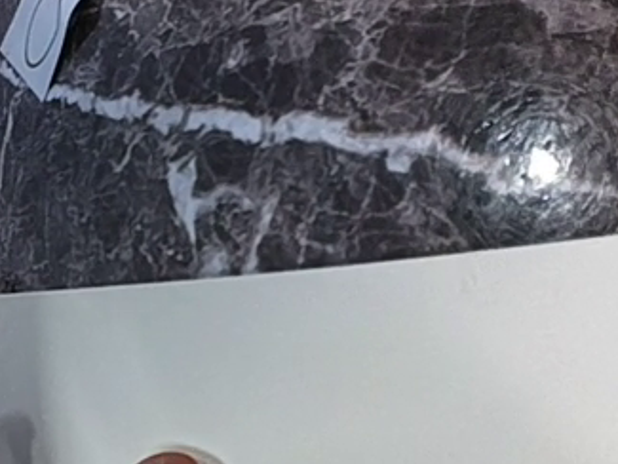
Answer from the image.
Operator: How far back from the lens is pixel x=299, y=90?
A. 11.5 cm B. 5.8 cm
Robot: A
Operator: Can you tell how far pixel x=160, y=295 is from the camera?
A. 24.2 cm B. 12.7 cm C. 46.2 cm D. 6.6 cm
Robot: B
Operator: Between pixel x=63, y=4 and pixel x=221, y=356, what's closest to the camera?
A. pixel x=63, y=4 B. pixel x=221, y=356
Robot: B
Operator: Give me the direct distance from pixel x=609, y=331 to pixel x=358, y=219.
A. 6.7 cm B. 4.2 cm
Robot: B
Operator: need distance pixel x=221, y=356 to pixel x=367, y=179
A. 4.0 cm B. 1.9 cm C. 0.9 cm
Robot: A
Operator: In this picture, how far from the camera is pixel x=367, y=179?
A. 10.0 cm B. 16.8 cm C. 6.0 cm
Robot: A
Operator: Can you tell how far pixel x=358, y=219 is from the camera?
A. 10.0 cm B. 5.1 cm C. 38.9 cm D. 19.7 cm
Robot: A
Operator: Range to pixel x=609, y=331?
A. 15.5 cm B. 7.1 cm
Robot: B
